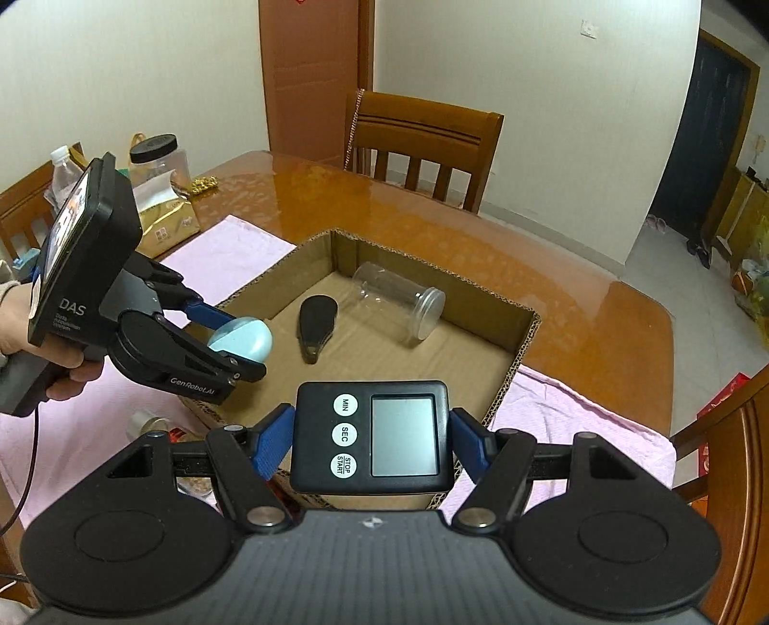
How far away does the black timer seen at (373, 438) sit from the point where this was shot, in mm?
119 millimetres
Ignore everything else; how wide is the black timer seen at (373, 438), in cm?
5.5 centimetres
